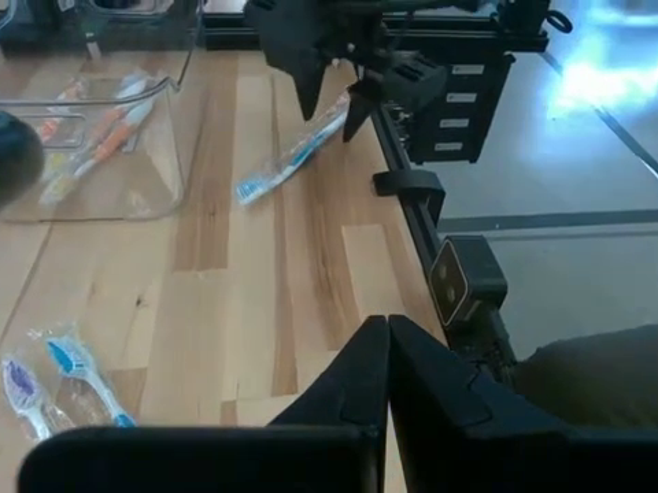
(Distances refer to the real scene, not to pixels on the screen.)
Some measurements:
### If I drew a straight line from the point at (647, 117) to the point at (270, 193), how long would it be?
About 256.3 cm

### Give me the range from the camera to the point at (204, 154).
About 41.3 cm

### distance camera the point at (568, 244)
About 152.6 cm

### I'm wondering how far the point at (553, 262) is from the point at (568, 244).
About 12.7 cm

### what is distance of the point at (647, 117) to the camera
About 219.5 cm

